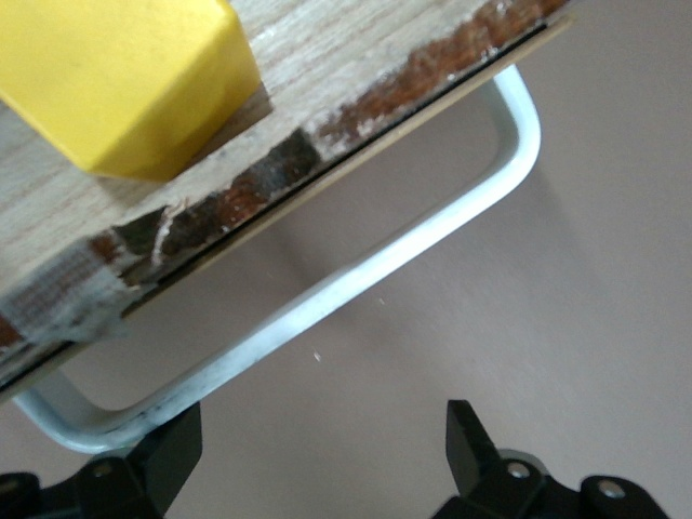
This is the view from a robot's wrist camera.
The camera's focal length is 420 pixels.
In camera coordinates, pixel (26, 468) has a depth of 26.3 centimeters.
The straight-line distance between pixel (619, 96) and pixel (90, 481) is 32.7 centimeters.
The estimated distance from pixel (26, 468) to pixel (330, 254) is 23.4 centimeters.
